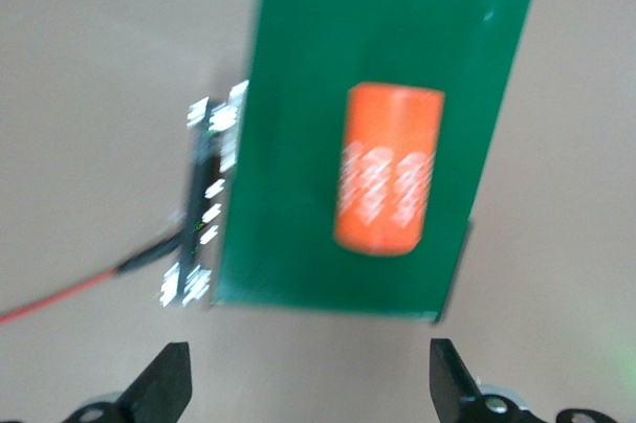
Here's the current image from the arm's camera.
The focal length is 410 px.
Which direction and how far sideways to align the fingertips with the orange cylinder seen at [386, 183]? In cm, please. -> 3.4 cm right to line up with the orange cylinder seen at [386, 183].
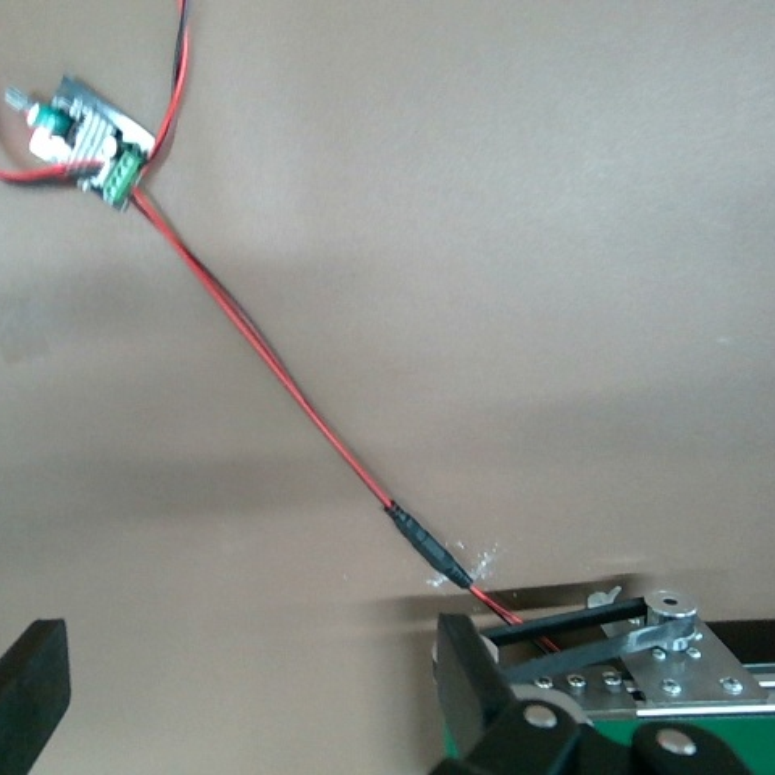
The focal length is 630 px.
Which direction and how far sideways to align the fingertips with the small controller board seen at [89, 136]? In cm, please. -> 8.0 cm left to line up with the small controller board seen at [89, 136].
